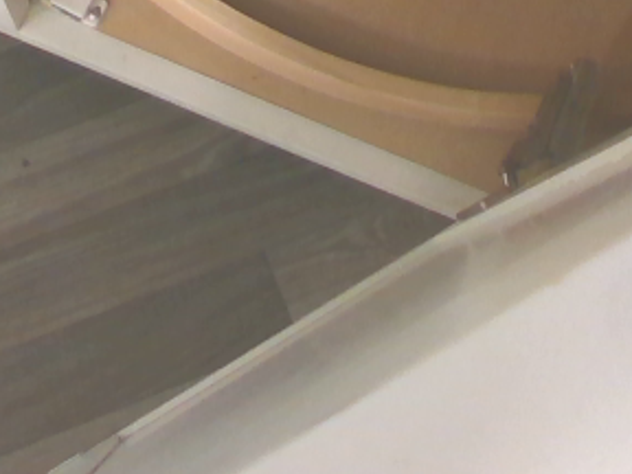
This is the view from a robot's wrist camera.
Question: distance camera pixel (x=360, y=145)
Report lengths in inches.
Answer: It's roughly 33.7 in from the lens.

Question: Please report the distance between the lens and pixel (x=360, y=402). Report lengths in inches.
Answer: Roughly 4.8 in from the viewpoint.

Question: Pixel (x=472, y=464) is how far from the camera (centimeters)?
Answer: Looks like 12.1 cm.

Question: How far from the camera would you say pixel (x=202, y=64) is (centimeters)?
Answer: Somewhere near 82.3 cm.

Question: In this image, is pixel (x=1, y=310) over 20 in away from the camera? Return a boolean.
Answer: True

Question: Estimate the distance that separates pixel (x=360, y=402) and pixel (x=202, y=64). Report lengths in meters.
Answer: It comes to 0.716 m.

